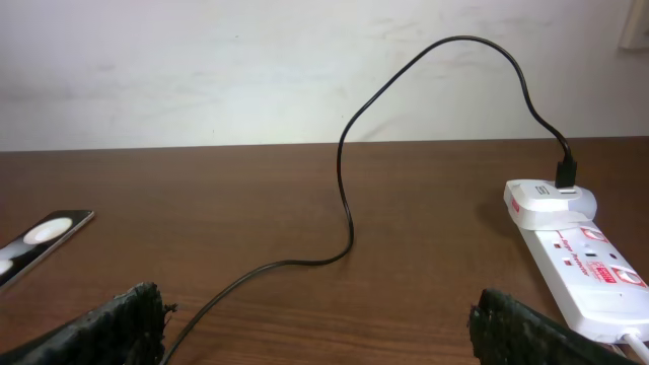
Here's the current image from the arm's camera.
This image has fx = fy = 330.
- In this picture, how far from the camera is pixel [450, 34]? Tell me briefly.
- About 51.5 centimetres from the camera.
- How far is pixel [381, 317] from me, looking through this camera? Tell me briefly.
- Roughly 28.7 centimetres.
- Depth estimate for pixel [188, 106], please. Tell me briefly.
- 65.0 centimetres.
